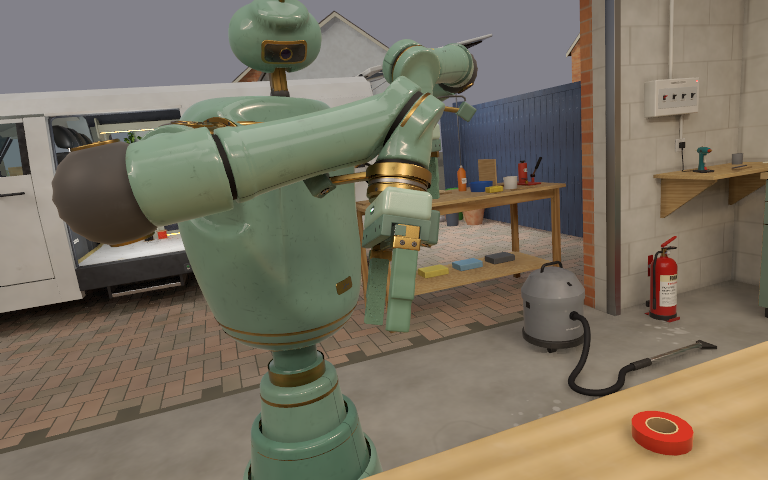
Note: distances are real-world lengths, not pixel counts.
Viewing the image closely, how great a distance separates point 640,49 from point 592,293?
1.59 metres

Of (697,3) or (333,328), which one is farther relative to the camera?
(697,3)

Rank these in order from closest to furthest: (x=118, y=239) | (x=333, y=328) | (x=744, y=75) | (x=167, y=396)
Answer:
(x=118, y=239)
(x=333, y=328)
(x=167, y=396)
(x=744, y=75)

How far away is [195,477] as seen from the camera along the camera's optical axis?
1.88 meters

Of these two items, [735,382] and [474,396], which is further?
[474,396]

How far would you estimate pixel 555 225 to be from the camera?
346.5cm

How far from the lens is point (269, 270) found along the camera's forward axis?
2.621 ft

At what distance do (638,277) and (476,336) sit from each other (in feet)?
3.99

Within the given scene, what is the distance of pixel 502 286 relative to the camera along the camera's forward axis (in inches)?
152.20

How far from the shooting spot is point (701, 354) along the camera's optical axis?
2443 mm

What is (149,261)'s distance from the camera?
4.05 metres

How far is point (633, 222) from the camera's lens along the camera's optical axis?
306.2 cm

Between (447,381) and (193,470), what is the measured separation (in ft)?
4.11

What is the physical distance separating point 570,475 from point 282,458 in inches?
25.75

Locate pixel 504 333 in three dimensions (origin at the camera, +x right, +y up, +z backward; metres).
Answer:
(0.767, -0.595, -2.948)

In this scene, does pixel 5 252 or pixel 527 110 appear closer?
pixel 5 252

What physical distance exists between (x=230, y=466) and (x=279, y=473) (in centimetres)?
115.2

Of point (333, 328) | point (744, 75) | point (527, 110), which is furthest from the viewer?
point (527, 110)

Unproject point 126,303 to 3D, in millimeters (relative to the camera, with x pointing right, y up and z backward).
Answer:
(-2499, -616, -4496)

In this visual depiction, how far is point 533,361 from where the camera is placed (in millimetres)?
2550

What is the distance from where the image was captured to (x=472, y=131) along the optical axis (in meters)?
6.88

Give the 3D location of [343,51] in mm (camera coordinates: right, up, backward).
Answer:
(-1776, 8266, -20315)

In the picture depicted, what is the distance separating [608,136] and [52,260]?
428.7cm
